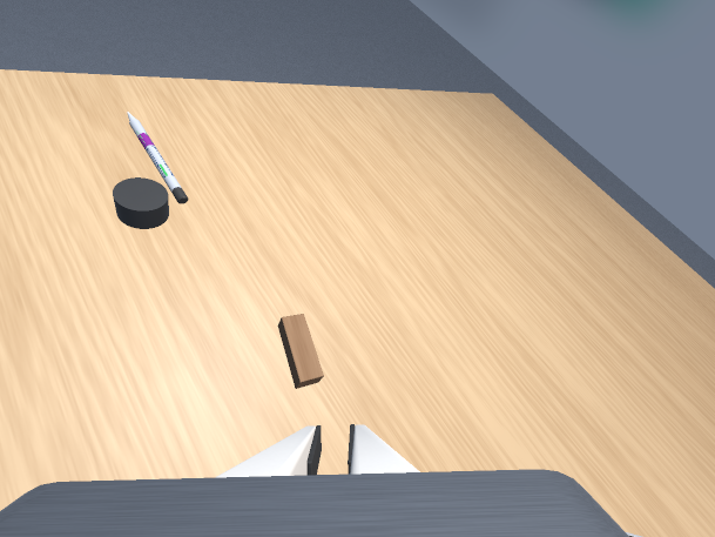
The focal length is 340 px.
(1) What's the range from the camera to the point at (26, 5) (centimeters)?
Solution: 161.4 cm or so.
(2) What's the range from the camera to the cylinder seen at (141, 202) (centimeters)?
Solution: 25.9 cm or so.
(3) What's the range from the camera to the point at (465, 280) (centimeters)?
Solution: 38.3 cm or so.
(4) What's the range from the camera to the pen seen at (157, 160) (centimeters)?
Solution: 30.5 cm or so.
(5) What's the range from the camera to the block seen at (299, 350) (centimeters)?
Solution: 24.4 cm or so.
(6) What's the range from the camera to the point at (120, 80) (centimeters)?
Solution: 36.0 cm or so.
